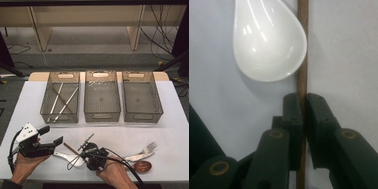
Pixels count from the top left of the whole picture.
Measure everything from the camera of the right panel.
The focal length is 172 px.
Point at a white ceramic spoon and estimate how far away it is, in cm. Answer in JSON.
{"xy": [269, 39], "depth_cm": 10.3}
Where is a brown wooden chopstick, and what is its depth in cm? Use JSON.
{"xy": [302, 80], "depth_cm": 10.7}
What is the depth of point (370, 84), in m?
0.110
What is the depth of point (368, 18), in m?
0.111
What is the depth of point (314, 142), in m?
0.074
